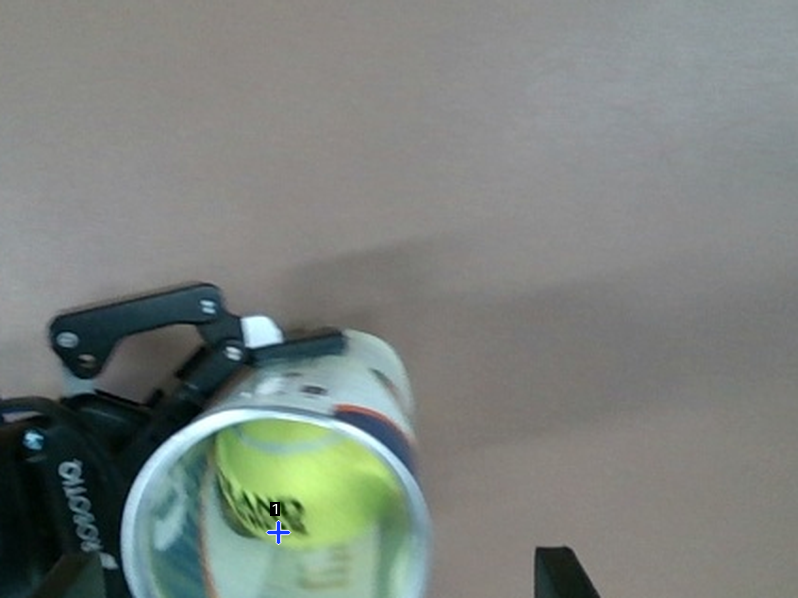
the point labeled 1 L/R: Left.
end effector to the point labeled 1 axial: 6.6 centimetres.
